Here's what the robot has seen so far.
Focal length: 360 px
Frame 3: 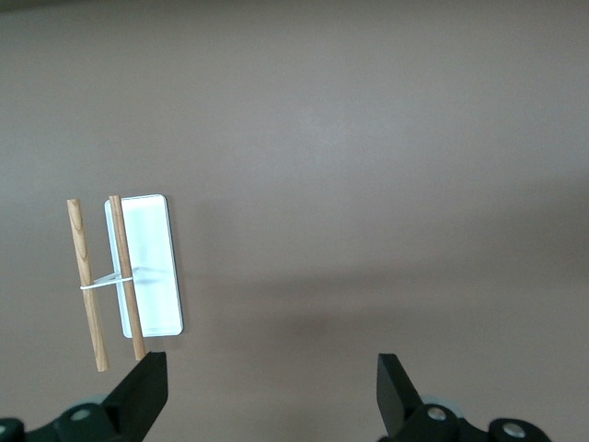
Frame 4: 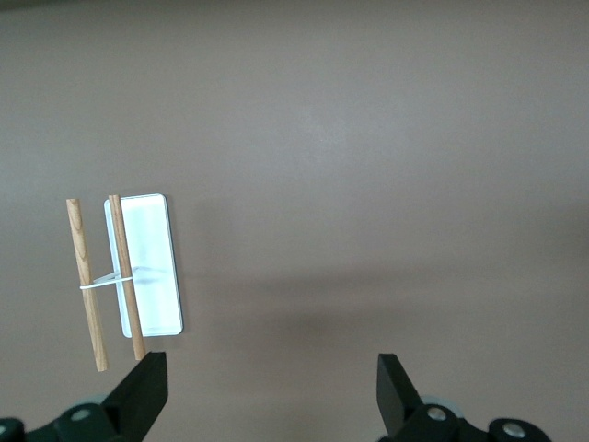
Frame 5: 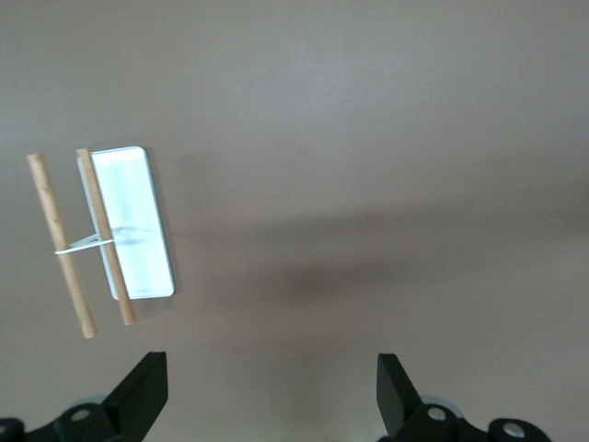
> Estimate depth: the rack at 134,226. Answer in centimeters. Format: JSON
{"result_cm": 55.8}
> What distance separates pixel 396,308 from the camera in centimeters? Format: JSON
{"result_cm": 55.2}
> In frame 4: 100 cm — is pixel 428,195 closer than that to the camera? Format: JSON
{"result": true}
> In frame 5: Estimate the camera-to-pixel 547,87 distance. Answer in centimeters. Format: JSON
{"result_cm": 46.2}
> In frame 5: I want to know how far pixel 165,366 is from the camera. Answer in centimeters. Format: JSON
{"result_cm": 15.1}
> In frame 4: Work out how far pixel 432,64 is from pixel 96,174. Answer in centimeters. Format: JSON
{"result_cm": 56.5}
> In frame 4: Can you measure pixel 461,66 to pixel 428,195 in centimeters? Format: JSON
{"result_cm": 19.5}
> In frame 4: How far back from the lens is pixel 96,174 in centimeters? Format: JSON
{"result_cm": 59.6}
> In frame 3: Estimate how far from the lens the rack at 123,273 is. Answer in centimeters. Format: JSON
{"result_cm": 49.2}
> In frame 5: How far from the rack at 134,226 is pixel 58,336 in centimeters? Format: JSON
{"result_cm": 26.2}
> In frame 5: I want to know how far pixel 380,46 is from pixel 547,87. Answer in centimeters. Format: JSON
{"result_cm": 22.4}
